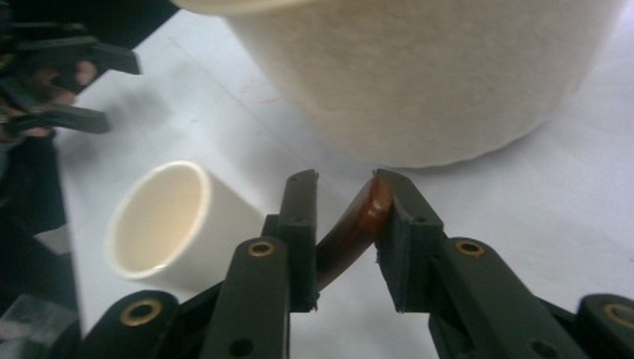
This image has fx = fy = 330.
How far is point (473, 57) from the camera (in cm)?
10.4
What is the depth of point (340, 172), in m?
0.213
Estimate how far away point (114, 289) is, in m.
0.245
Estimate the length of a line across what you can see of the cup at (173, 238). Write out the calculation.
Physical size ≈ 5.6 cm
Opposite edges: (141, 281), (218, 180)
Size in pixels = √((218 - 141)² + (281 - 180)²) = 127 px
